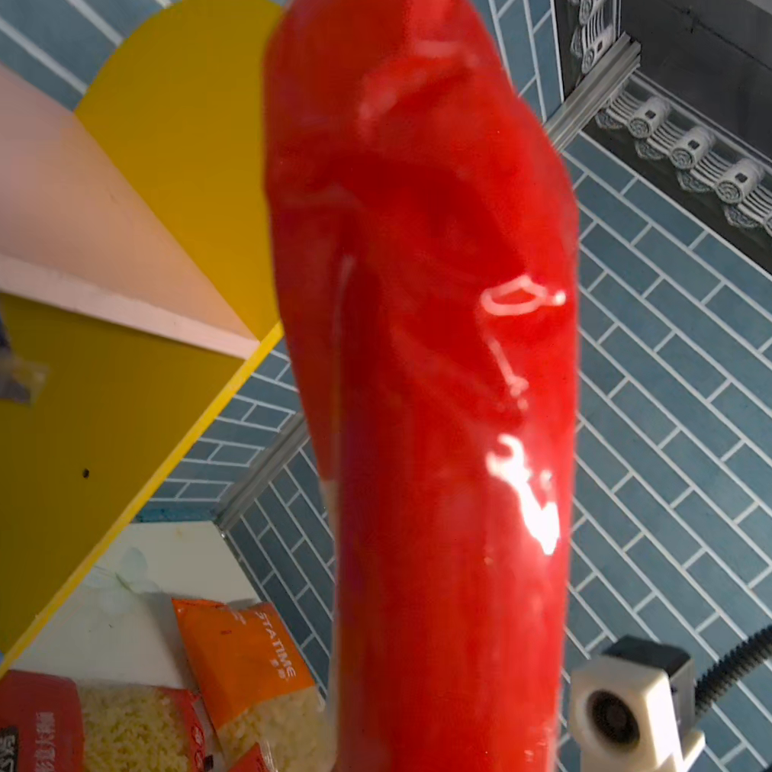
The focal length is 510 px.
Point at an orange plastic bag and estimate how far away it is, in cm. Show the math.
Location: (260, 693)
Opposite edges: (211, 719), (311, 675)
Size in pixels = √((311 - 211)² + (719 - 675)²) = 109 px
Real size ≈ 13.8 cm
Depth = focal length × real size / size in pixels = 510 × 13.8 / 109 = 64.6 cm
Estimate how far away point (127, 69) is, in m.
0.313
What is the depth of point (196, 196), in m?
0.300
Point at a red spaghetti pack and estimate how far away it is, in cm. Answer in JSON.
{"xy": [72, 754], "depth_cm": 41.8}
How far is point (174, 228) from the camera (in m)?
0.303
